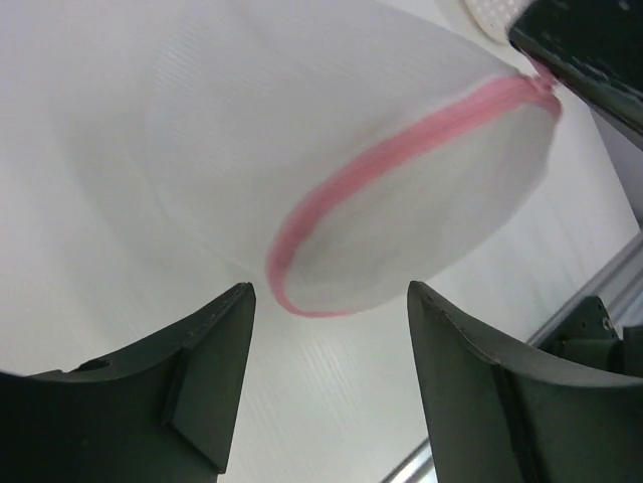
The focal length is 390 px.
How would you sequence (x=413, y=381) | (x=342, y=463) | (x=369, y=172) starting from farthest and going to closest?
(x=413, y=381) → (x=342, y=463) → (x=369, y=172)

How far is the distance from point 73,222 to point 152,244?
49mm

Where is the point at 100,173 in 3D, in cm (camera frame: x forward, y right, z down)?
(26.3, -15.3, -4.6)

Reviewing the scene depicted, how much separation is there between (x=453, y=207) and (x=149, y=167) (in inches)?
8.61

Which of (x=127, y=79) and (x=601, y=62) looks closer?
(x=601, y=62)

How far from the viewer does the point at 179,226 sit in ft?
0.921

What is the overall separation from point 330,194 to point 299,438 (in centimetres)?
23.1

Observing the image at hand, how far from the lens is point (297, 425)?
0.299m

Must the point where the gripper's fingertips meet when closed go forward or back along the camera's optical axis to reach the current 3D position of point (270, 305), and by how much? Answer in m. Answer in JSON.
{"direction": "forward", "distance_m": 0.153}

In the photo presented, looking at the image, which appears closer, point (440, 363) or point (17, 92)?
point (440, 363)

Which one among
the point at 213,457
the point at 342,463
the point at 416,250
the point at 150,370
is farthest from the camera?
the point at 342,463

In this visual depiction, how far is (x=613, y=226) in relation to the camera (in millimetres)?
526

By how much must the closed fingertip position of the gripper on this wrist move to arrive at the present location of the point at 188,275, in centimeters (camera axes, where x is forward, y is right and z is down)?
(13.0, -9.9, 0.4)

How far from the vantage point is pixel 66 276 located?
0.810 ft

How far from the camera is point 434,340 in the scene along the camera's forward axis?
0.110m

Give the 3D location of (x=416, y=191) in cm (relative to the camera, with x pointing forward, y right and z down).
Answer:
(14.3, 3.3, -1.8)

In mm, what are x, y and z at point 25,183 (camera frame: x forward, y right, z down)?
(244, -190, -37)

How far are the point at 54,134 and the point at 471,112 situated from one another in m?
0.261

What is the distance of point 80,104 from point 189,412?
26.2 cm

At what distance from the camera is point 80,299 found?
0.816 feet

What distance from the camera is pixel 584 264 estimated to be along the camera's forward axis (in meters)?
0.485

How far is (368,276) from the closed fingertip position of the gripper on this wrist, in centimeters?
2.8

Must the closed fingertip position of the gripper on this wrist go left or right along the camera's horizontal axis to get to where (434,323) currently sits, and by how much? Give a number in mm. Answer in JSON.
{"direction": "right", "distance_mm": 29}

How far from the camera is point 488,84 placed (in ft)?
0.420

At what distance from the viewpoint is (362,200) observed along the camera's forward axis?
14.1 centimetres

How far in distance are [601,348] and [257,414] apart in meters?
0.337

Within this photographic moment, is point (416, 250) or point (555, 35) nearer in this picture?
point (555, 35)
